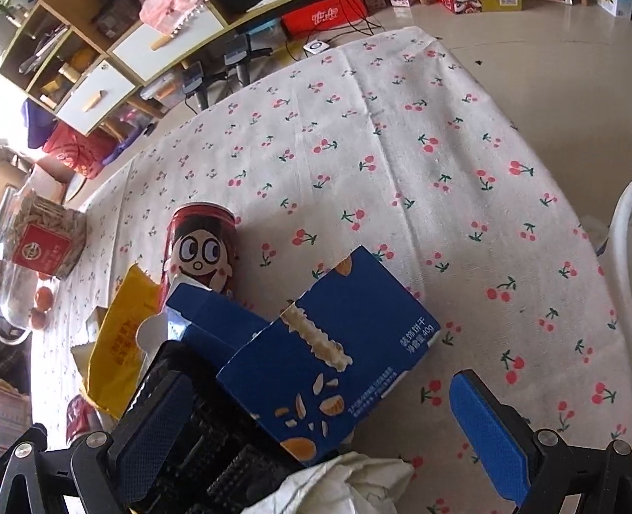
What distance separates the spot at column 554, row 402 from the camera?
~115 millimetres
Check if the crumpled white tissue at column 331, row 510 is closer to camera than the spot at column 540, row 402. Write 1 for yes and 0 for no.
1
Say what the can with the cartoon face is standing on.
The can is standing on the table covered with a cloth.
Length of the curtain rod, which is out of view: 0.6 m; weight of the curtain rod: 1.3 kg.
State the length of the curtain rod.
The curtain rod is 0.6 m long.
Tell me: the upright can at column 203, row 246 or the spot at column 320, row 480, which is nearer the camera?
the spot at column 320, row 480
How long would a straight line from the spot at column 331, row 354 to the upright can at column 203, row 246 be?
~110 millimetres
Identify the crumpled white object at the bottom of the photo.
It looks like a crumpled tissue or piece of paper.
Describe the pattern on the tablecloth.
small red cherries on white
